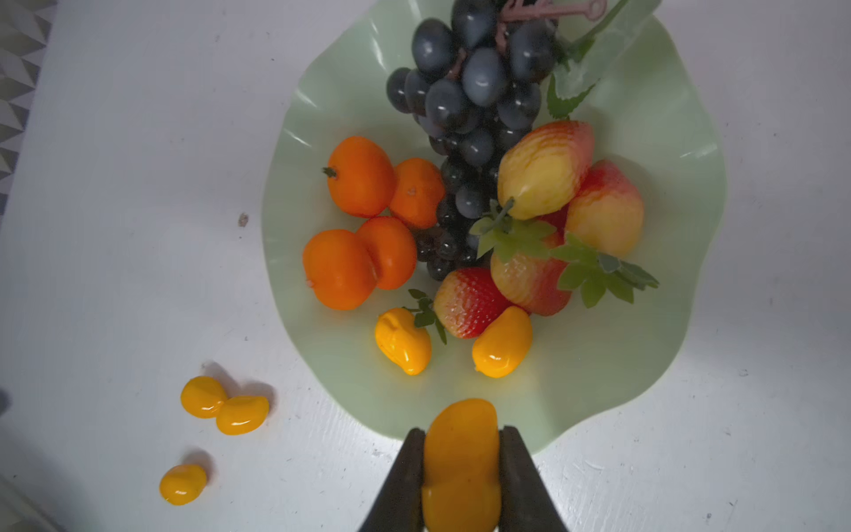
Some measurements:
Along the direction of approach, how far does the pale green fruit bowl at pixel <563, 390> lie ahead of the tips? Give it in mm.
~34 mm
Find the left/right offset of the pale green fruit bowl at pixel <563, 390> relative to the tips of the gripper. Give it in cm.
right 5.1 cm
